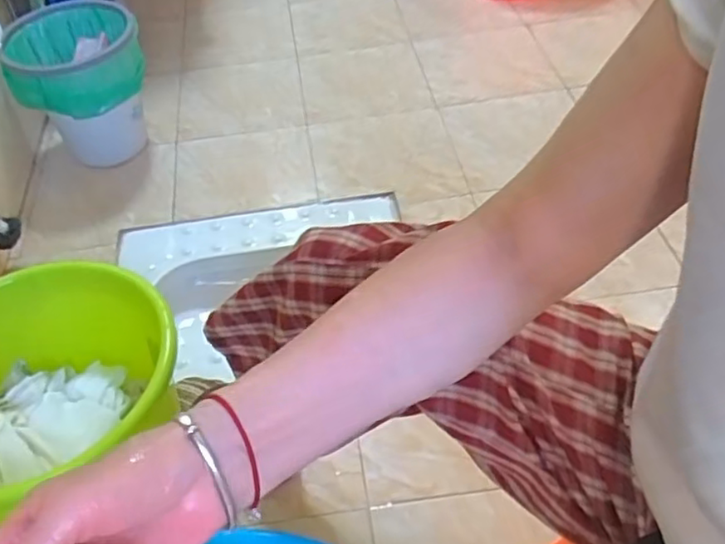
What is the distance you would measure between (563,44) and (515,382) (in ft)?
4.52

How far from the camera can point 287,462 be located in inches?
13.01

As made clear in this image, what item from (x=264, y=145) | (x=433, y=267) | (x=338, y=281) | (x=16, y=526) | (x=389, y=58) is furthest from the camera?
(x=389, y=58)

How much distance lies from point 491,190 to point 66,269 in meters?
0.83

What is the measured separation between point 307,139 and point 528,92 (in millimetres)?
537

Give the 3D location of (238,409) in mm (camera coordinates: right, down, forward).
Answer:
(-62, 68, 317)

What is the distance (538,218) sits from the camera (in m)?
0.36

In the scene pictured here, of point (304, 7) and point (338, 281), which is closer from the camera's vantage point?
point (338, 281)

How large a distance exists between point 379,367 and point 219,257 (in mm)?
904

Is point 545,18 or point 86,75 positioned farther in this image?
point 545,18

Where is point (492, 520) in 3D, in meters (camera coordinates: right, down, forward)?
(0.170, 0.325, 0.852)

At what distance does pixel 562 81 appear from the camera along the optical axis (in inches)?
61.79

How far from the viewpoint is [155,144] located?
1.43 metres

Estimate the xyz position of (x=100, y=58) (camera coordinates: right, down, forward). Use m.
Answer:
(-0.497, -0.406, 1.204)

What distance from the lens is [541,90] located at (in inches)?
61.18

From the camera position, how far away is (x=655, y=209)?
13.35 inches

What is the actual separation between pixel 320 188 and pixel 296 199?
0.06 m

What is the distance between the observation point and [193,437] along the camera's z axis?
300mm

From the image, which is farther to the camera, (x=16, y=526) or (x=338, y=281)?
(x=338, y=281)

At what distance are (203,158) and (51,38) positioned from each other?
15.10 inches

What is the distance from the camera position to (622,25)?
5.668 feet

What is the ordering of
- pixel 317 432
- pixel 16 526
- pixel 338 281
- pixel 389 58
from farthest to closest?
1. pixel 389 58
2. pixel 338 281
3. pixel 317 432
4. pixel 16 526

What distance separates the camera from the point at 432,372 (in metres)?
0.38
